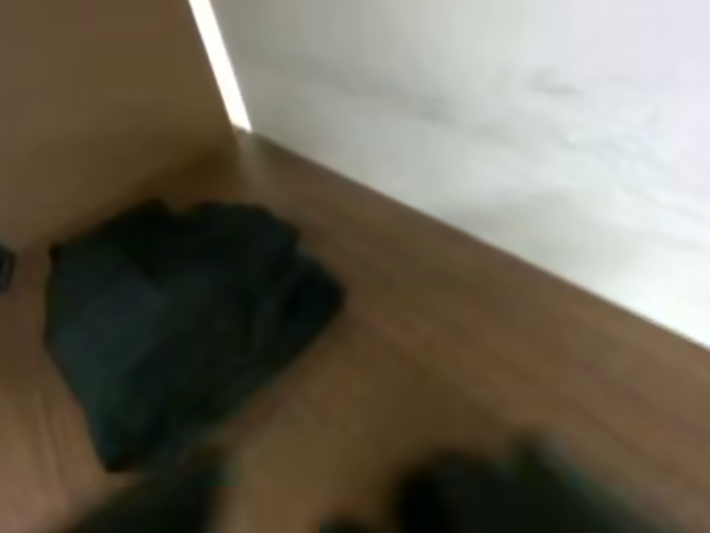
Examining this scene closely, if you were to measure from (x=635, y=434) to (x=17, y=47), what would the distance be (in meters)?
0.718

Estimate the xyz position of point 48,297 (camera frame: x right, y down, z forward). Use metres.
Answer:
(-0.274, 0.028, 0.451)

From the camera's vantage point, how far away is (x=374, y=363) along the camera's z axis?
16.35 inches

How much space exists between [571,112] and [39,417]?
49.7cm

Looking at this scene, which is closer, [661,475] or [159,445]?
[661,475]

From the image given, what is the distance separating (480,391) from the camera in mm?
378

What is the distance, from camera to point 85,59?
618 mm

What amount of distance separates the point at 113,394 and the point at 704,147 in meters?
0.415

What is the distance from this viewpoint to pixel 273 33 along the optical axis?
58.7cm

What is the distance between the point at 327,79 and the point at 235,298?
28.5 centimetres

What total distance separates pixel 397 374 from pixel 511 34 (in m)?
0.269

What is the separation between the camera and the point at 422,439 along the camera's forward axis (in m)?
0.358

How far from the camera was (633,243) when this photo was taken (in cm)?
37.3

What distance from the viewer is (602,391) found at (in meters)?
0.360

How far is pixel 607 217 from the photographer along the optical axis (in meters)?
0.377

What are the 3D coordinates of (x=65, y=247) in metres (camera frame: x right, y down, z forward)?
(-0.271, -0.017, 0.473)

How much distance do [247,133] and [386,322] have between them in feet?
1.538

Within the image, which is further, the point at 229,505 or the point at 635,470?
the point at 229,505

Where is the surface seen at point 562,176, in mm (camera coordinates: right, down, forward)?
(163, -70, 390)

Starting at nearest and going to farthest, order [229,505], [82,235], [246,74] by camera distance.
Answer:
[229,505] → [82,235] → [246,74]

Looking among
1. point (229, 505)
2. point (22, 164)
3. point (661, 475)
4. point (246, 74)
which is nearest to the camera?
point (661, 475)

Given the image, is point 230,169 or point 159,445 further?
point 230,169

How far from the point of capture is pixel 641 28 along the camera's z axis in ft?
0.950
